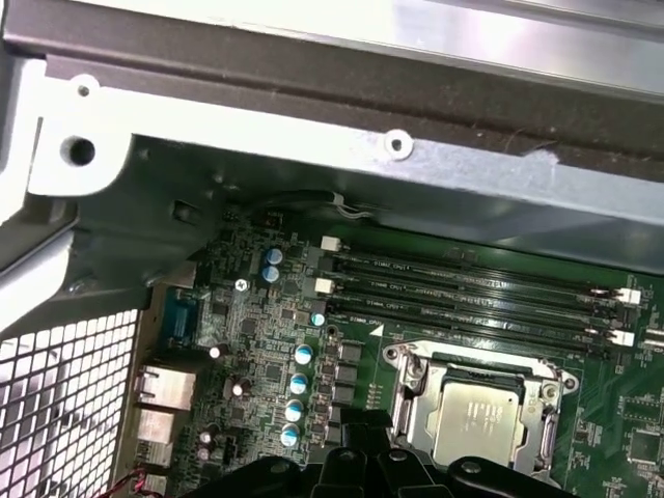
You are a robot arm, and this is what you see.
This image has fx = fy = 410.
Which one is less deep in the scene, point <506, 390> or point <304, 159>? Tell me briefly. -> point <304, 159>
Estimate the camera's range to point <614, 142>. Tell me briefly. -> The camera is 0.063 m from point <614, 142>.
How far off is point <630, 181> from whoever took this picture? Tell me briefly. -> The depth is 0.064 m.
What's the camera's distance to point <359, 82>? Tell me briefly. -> Its depth is about 0.063 m.
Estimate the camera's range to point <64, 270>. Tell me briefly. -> That's 0.080 m.
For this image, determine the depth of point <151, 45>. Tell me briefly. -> That's 0.063 m.
